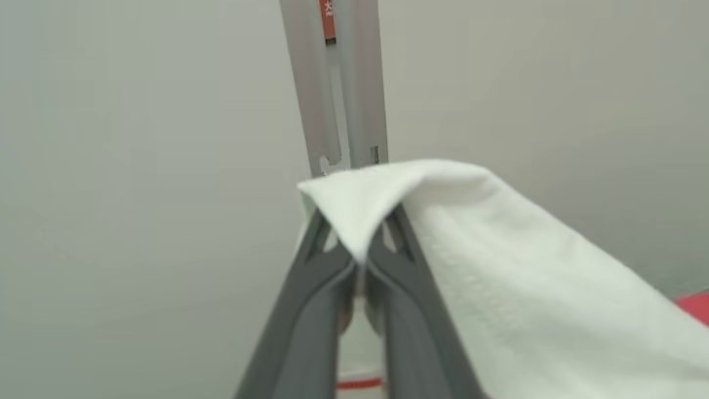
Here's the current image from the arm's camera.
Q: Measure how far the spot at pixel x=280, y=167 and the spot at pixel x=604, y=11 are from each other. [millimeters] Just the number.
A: 346
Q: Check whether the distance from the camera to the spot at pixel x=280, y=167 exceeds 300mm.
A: yes
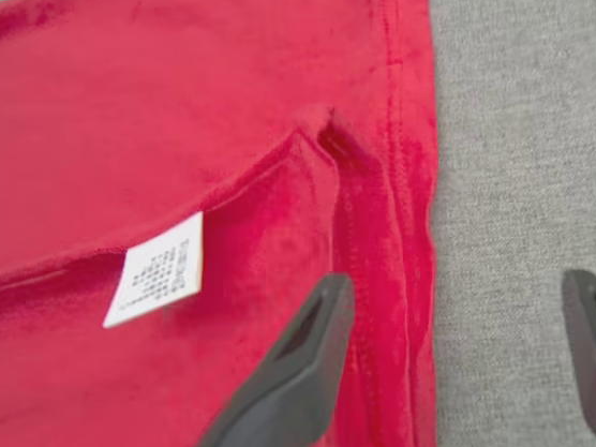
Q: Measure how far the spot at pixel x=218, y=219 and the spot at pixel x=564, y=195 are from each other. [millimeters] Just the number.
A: 110
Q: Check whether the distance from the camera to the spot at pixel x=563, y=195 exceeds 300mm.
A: no
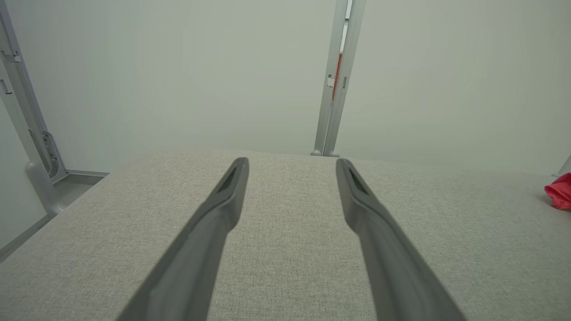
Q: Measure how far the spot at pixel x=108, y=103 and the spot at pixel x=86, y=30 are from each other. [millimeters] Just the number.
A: 227
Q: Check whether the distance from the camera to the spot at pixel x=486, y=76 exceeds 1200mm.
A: no
